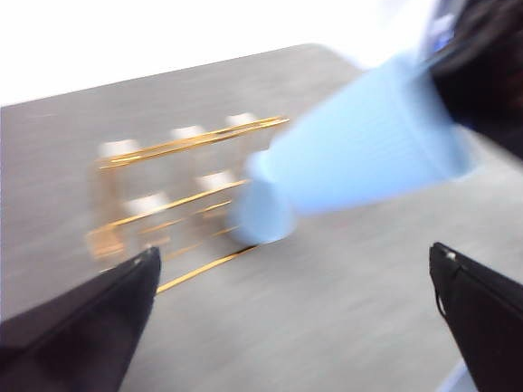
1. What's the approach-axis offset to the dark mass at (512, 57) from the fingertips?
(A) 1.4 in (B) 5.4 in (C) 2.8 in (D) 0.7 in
B
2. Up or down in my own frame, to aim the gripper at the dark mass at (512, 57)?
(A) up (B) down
A
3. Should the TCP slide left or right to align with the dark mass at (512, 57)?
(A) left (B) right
B
